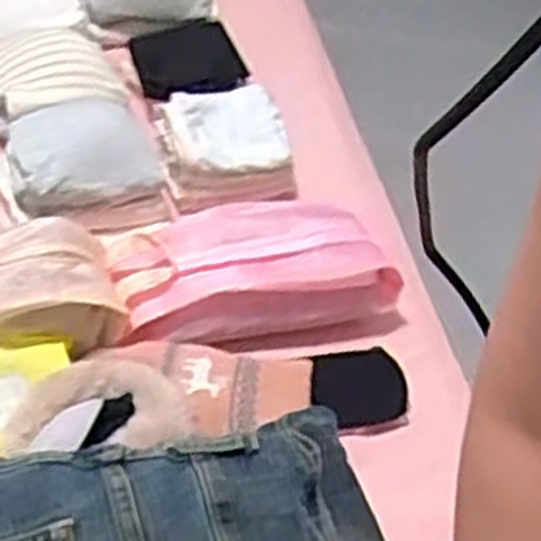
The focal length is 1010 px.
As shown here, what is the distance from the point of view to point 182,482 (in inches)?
22.43

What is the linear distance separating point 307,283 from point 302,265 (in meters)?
0.016

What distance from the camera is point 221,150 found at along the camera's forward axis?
937 mm

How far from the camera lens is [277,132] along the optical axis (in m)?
0.990

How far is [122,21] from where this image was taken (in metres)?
1.074

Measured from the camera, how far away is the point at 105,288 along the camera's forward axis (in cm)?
80.7

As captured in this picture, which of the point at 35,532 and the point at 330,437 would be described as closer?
the point at 35,532

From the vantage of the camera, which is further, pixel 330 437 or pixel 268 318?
pixel 268 318

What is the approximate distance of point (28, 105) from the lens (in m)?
0.941

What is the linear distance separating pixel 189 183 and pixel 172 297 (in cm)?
13.7

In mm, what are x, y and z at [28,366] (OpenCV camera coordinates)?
(-193, 77, 797)

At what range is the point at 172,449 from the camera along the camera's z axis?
22.91 inches

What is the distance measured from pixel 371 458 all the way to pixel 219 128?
335 millimetres

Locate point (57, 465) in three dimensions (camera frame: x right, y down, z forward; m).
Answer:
(-0.119, 0.109, 0.557)

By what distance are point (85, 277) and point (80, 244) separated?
0.035m

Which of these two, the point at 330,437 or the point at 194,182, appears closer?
the point at 330,437

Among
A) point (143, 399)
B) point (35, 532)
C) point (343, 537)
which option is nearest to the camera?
point (35, 532)

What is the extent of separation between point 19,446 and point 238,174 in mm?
347

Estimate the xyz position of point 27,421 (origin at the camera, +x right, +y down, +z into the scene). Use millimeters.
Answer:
(-176, 110, 721)

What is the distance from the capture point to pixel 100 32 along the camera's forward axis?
1.065 metres

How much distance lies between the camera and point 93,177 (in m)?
0.915

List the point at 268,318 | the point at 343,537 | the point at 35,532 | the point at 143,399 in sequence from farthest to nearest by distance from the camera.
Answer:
the point at 268,318 → the point at 143,399 → the point at 343,537 → the point at 35,532

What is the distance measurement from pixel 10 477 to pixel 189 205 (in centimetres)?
44.3
